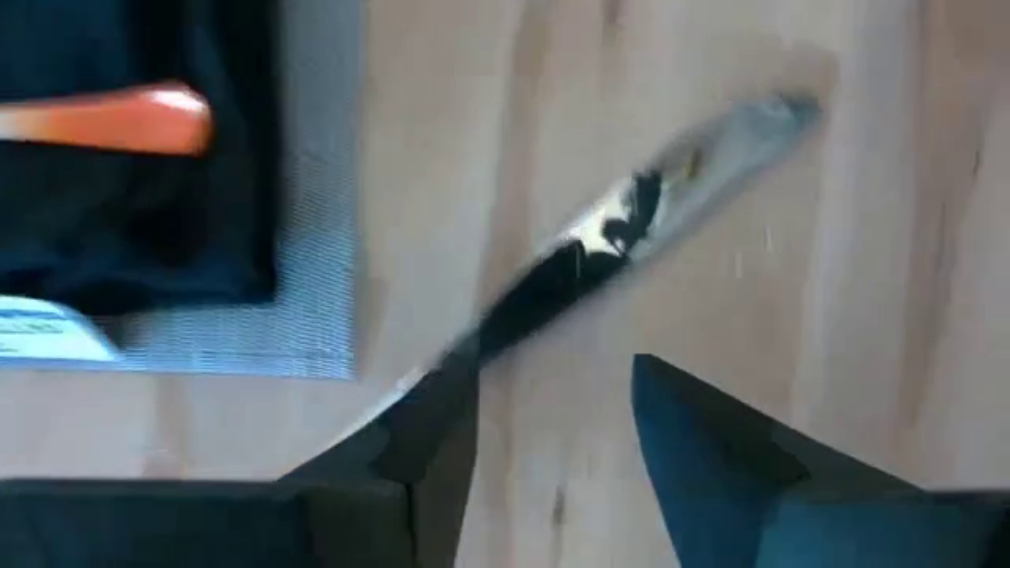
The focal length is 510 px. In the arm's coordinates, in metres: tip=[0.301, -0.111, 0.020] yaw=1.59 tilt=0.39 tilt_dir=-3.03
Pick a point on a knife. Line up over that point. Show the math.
Knife: pixel (657, 204)
Spot straight below the gripper: (551, 364)
Error right in the image ≈ 0.028 m
Error up in the image ≈ 0.042 m
Image right, in the arm's axes = (cos(yaw), sin(yaw)) = (cos(1.59), sin(1.59)) = (-0.019, 1.000)
Image up, in the arm's axes = (-sin(yaw), cos(yaw)) = (-1.000, -0.019)
Move = error right × image right + error up × image up = 0.028 × (-0.019, 1.000) + 0.042 × (-1.000, -0.019) = (-0.043, 0.027) m
Target = tip + move = (0.301, -0.111) + (-0.043, 0.027) = (0.258, -0.084) m
Distance to move = √((-0.043)² + 0.027²) = 0.051 m
Lined up before the move (within 0.02 m)? 0.051 ≥ 0.02, so no
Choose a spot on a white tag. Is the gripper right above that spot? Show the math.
White tag: pixel (48, 332)
Spot straight below the gripper: (551, 364)
Error right in the image ≈ -0.127 m
Error up in the image ≈ 0.009 m
Image right, in the arm's axes = (cos(yaw), sin(yaw)) = (cos(1.59), sin(1.59)) = (-0.019, 1.000)
Image up, in the arm's axes = (-sin(yaw), cos(yaw)) = (-1.000, -0.019)
Move = error right × image right + error up × image up = -0.127 × (-0.019, 1.000) + 0.009 × (-1.000, -0.019) = (-0.007, -0.127) m
Target = tip + move = (0.301, -0.111) + (-0.007, -0.127) = (0.294, -0.238) m
Distance to move = √((-0.007)² + (-0.127)²) = 0.127 m
Lined up (within 0.02 m)? 0.127 ≥ 0.02, so no
